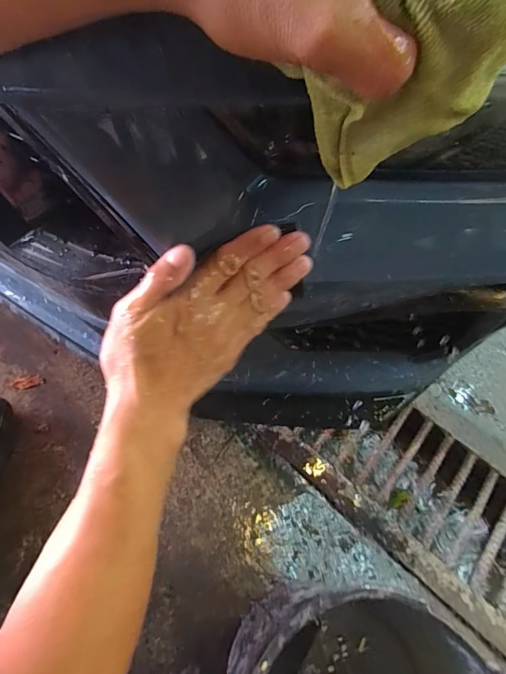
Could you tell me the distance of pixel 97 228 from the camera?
36.2cm

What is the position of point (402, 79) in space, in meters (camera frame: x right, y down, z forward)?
(0.059, -0.102, 0.143)

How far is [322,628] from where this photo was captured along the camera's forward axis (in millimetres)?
601

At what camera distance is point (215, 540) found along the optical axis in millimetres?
717

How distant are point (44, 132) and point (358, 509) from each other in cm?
79.2

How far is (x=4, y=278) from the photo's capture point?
0.636 meters

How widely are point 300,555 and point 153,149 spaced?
0.719 metres

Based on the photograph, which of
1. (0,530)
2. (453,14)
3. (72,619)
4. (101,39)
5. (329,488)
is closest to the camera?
(453,14)

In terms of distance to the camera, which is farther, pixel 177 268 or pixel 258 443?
pixel 258 443

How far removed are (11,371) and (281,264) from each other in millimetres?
718

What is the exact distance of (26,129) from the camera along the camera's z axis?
0.659 ft

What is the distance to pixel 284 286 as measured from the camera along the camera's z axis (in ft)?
1.004

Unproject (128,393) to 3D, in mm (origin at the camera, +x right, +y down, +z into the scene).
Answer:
(-87, 37, 274)

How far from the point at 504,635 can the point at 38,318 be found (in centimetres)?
93.1

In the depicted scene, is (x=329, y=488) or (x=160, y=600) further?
(x=329, y=488)

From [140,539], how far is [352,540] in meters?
0.604

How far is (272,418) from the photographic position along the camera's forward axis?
0.630m

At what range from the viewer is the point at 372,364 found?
602 millimetres

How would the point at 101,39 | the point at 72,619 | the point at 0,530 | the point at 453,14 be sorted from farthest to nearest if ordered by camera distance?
the point at 0,530
the point at 72,619
the point at 101,39
the point at 453,14

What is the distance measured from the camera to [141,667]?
64.1 cm

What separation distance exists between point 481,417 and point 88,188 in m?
0.895

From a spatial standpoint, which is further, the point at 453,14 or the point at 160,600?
the point at 160,600

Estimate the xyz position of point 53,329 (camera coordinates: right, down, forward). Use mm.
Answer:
(-324, -16, 618)
